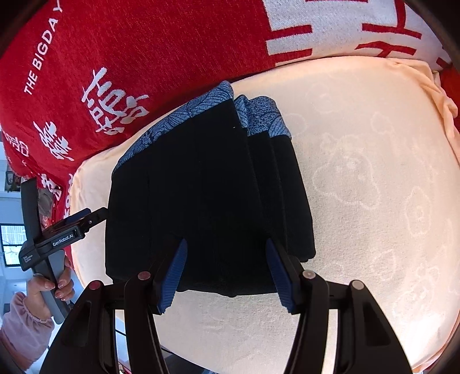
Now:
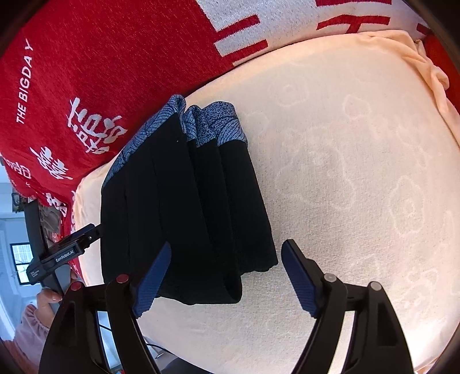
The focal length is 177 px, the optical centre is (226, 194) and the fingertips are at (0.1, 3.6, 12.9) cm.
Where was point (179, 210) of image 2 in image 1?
[230, 196]
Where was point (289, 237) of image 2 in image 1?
[323, 231]
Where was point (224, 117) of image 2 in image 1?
[273, 112]
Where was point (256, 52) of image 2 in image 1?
[300, 58]
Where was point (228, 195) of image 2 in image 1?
[280, 186]
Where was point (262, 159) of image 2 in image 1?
[300, 157]
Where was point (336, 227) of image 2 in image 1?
[364, 224]
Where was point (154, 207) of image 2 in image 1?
[195, 191]
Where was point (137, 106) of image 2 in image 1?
[170, 87]
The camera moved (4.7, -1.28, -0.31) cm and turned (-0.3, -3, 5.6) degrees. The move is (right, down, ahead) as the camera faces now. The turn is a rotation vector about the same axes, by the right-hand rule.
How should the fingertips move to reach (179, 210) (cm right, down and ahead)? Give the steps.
Same point in image 1: (230, 196)
Lens distortion: small
Corrected for the turn = (230, 196) rotated by (0.3, 3, -5.6) degrees = (239, 194)
Parallax in x = 239 - 179 = 60 px
Pixels from centre = 239 - 226 = 13 px
Depth = (focal length * move right - pixels from centre * move ahead) / parallax = (177 * 4.7 - 13 * (-0.31)) / 60 = (831.9 - (-4.03)) / 60 = 835.93 / 60 = 13.9 cm
Right of the camera = (x - centre x) * depth / focal length = (179 - 226) * 13.9 / 177 = -3.7 cm
Down from the camera = (y - centre y) * depth / focal length = (210 - 194) * 13.9 / 177 = 1.3 cm
Offset = (right, down, depth) - fingertips = (-3.7, 1.3, 13.9) - (0.1, 3.6, 12.9) = (-3.8, -2.3, 1.0) cm
Between the fingers? no
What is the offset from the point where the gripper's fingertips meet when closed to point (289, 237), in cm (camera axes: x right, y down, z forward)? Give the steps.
Same point in image 1: (323, 231)
Lens distortion: too large to triangulate
Depth by eye: about 14.4 cm
Right of the camera: about 5.5 cm
Down from the camera: about 3.7 cm
Offset = (right, down, depth) - fingertips = (5.5, 3.7, 14.4) - (0.1, 3.6, 12.9) = (5.4, 0.1, 1.5) cm
Between the fingers? no
